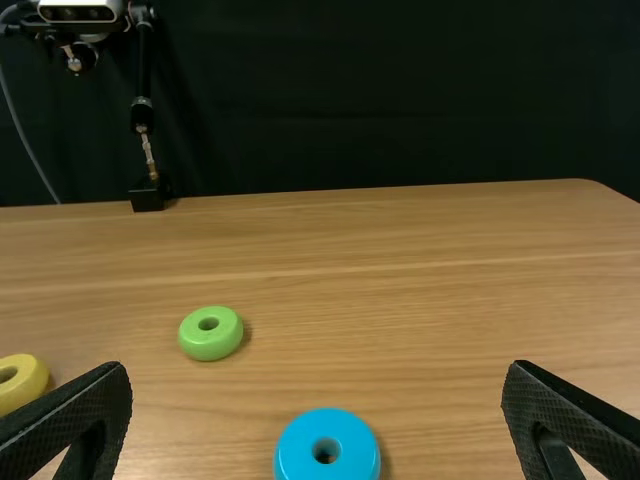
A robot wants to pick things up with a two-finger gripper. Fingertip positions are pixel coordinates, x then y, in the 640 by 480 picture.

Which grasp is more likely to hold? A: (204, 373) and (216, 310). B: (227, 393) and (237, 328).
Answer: A

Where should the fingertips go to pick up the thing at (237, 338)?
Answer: [[168, 351], [255, 327]]

